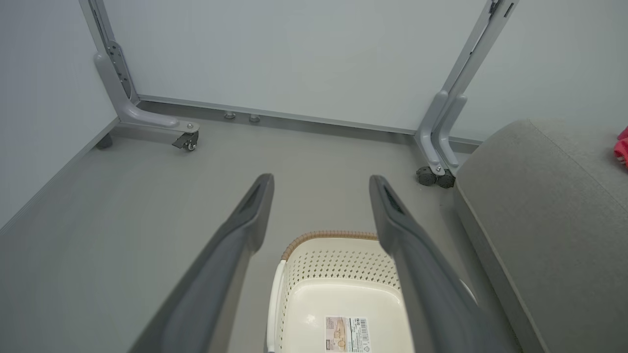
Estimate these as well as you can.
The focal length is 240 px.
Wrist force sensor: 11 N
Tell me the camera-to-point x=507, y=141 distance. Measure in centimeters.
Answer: Relative to the camera, point x=507, y=141 sits at a depth of 53.7 centimetres.
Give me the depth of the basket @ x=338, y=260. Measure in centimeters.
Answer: From where the picture was taken, the basket @ x=338, y=260 is about 51.2 centimetres away.
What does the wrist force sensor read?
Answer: The wrist force sensor reads 11 N.
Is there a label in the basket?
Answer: Yes, there is a printed label with a barcode in the bottom of the basket.
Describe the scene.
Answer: Two grey gripper fingers reach over a grey floor, with a cream plastic basket below them. White panels on metal stands with dark casters stand in the background. A grey upholstered piece of furniture is on the right, with something red or pink at its edge.
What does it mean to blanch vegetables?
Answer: Boil briefly, then cool in ice water.
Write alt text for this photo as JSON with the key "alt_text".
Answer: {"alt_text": "Gripper fingers above a pale plastic basket on a grey floor, with white panels on wheeled stands behind"}
